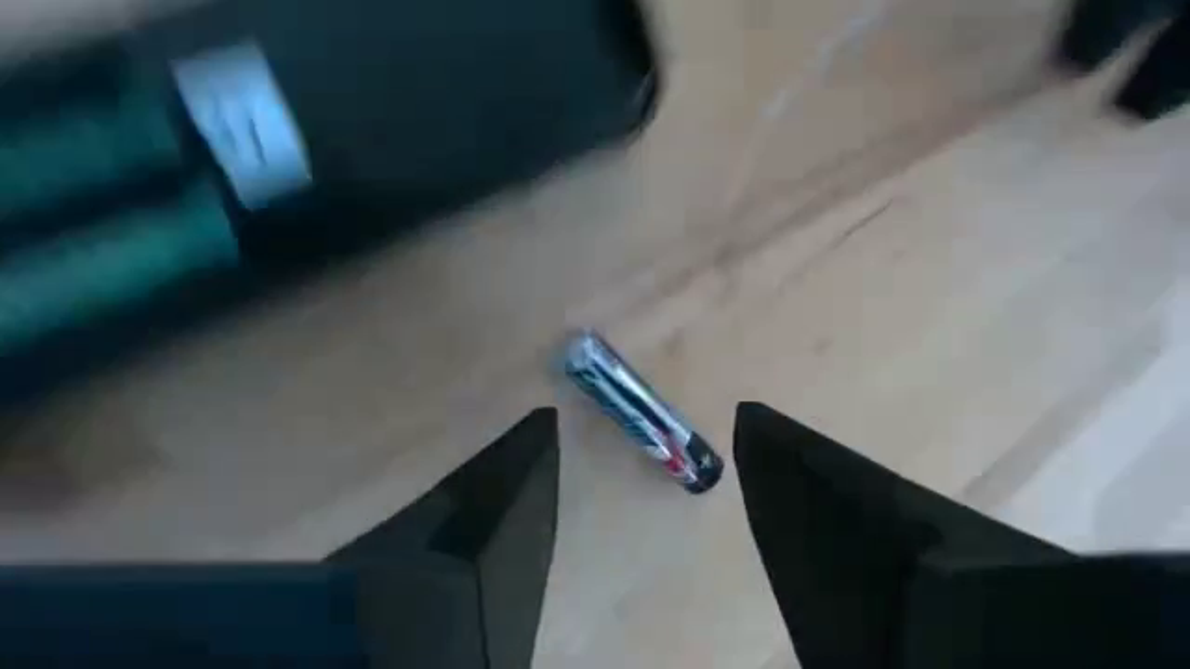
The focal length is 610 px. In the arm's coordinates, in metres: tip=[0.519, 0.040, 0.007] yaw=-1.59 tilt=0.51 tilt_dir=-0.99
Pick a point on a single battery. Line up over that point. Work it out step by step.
Single battery: at (640, 437)
Going straight down, the gripper lands at: (637, 432)
Gap right in the image: about 0.002 m
Gap up in the image: about -0.001 m
Image right, in the arm's axes = (cos(yaw), sin(yaw)) = (cos(-1.59), sin(-1.59)) = (-0.019, -1.000)
Image up, in the arm's axes = (-sin(yaw), cos(yaw)) = (1.000, -0.019)
Move = gap right * image right + gap up * image up = 0.002 * (-0.019, -1.000) + (-0.001) * (1.000, -0.019) = (-0.001, -0.002) m
Target = tip + move = (0.519, 0.040) + (-0.001, -0.002) = (0.518, 0.038) m
Length of the move = sqrt((-0.001)^2 + (-0.002)^2) = 0.002 m
Already lined up (within 0.02 m)? 0.002 < 0.02, so yes
